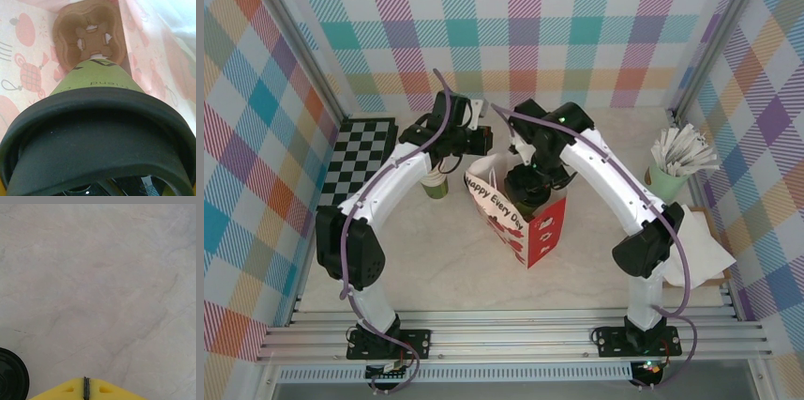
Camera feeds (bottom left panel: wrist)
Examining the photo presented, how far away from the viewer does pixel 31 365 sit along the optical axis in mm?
297

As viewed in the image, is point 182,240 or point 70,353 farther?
point 182,240

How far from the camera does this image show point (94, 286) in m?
0.385

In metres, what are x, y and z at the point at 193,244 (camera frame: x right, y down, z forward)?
(0.231, -0.140, 0.535)

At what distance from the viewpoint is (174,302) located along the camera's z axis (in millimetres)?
444

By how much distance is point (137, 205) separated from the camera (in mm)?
510

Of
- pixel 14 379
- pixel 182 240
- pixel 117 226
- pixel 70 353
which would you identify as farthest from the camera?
pixel 182 240

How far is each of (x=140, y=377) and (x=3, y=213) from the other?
367mm

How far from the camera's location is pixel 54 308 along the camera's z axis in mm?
343

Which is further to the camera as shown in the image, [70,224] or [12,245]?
[70,224]

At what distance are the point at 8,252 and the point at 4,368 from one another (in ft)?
0.615

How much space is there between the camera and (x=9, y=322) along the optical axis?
30.8 cm

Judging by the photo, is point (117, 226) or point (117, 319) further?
point (117, 226)

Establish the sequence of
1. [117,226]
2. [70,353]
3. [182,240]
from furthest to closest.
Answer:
1. [182,240]
2. [117,226]
3. [70,353]

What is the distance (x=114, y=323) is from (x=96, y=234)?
0.602 feet

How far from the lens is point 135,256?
0.449m

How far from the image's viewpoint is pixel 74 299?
0.362 metres

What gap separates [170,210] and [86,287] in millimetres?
331

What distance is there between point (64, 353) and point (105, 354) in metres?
0.069

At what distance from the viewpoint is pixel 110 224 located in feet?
1.495

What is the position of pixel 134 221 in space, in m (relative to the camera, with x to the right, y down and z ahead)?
(0.081, -0.179, 0.487)

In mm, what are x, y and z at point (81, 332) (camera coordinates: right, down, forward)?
(-27, 49, 345)

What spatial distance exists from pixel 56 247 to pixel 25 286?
9.6cm
